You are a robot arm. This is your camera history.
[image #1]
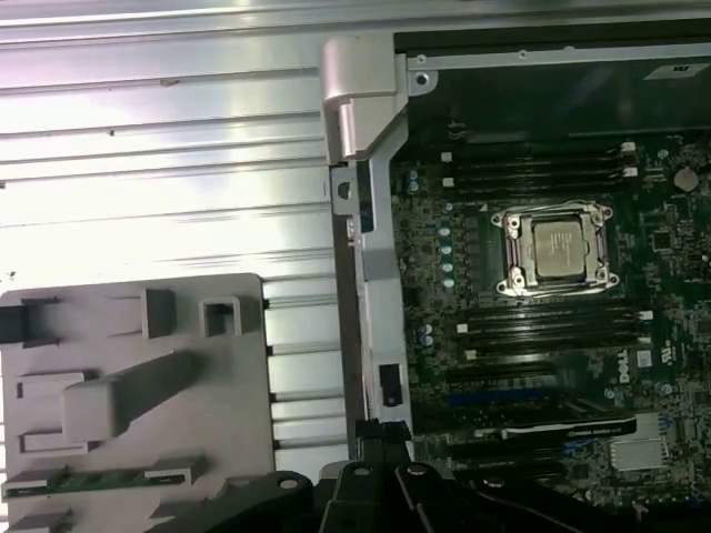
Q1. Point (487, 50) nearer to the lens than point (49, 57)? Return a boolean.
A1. true

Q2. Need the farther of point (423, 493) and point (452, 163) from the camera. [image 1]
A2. point (452, 163)

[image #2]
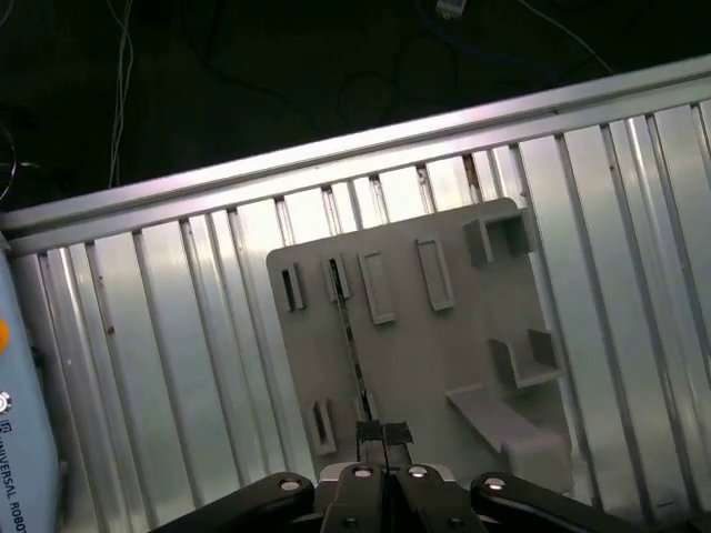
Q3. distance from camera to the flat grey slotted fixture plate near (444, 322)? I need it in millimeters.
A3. approx. 352 millimeters

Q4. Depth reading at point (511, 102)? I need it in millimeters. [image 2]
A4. approx. 363 millimeters

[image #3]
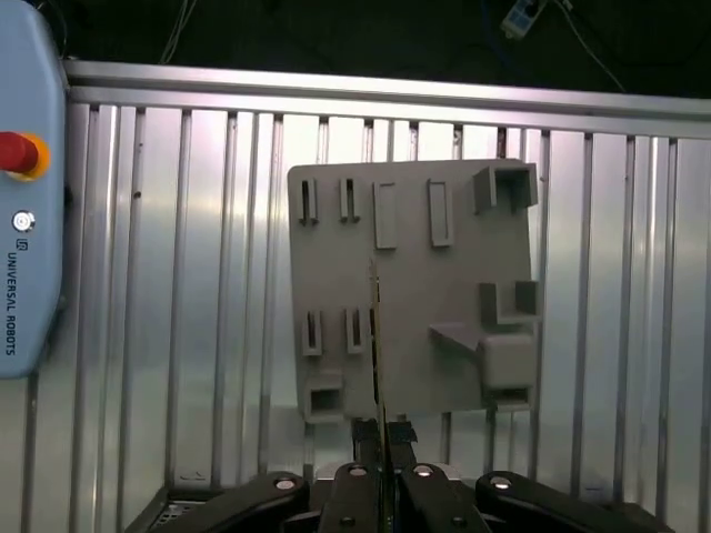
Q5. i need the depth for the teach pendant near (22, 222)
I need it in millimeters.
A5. approx. 335 millimeters

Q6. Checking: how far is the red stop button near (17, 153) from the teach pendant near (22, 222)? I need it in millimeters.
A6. approx. 52 millimeters

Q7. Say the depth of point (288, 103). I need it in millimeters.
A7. approx. 385 millimeters

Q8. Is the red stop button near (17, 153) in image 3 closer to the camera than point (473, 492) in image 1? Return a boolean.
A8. false

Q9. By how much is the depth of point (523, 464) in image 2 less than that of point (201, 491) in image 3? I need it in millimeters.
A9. 160 millimeters

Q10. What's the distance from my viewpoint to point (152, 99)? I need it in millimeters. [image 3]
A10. approx. 379 millimeters

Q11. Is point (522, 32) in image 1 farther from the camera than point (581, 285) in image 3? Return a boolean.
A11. false

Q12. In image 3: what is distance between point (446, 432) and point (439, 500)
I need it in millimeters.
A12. approx. 307 millimeters

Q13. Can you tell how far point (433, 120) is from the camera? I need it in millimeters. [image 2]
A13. approx. 362 millimeters

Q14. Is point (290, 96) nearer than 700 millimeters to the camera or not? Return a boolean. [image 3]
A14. true

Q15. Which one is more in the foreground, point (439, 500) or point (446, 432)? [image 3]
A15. point (439, 500)

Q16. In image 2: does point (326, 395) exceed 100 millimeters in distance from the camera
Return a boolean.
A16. true

